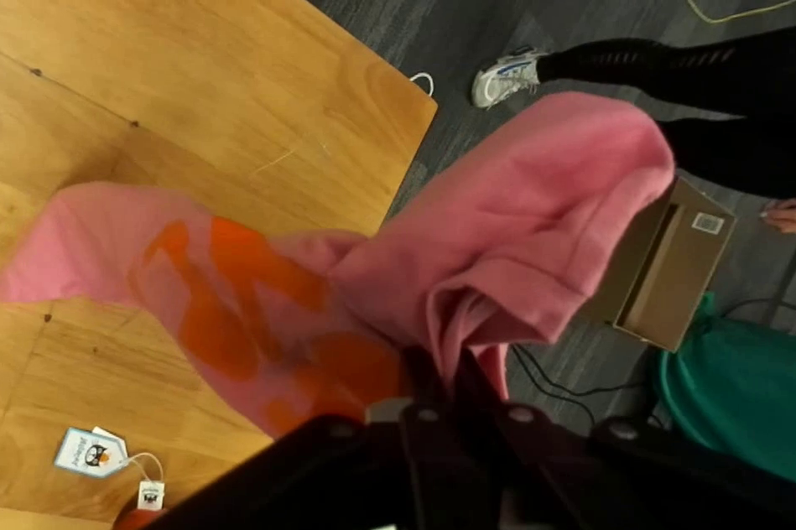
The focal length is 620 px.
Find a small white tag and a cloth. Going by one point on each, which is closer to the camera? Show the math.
Small white tag: pixel (92, 455), depth ≈ 48.6 cm
Cloth: pixel (293, 311), depth ≈ 18.1 cm
Comparison: 18.1 < 48.6
Answer: cloth
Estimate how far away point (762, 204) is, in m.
2.277
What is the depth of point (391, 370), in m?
0.165
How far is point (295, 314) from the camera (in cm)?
18.1
